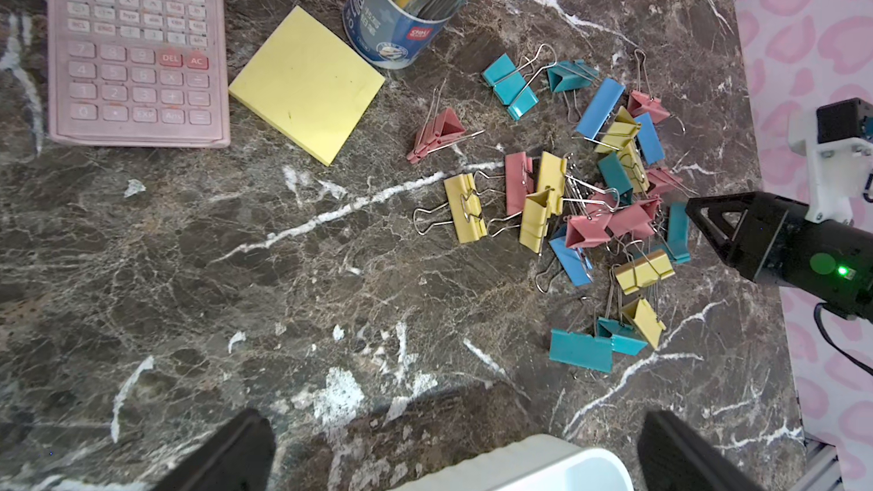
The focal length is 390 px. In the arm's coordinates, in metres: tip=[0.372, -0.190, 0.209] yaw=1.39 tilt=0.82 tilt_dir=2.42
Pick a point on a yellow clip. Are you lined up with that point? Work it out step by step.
Yellow clip: pixel (462, 196)
Spot straight below the gripper: (314, 344)
Gap right in the image ≈ 0.100 m
Gap up in the image ≈ 0.102 m
Image right, in the arm's axes = (cos(yaw), sin(yaw)) = (cos(1.39), sin(1.39)) = (0.180, 0.984)
Image up, in the arm's axes = (-sin(yaw), cos(yaw)) = (-0.984, 0.180)
Move = gap right × image right + gap up × image up = 0.100 × (0.180, 0.984) + 0.102 × (-0.984, 0.180) = (-0.082, 0.117) m
Target = tip + move = (0.372, -0.190) + (-0.082, 0.117) = (0.290, -0.073) m
Distance to move = √((-0.082)² + 0.117²) = 0.143 m
Lined up (within 0.02 m)? 0.143 ≥ 0.02, so no
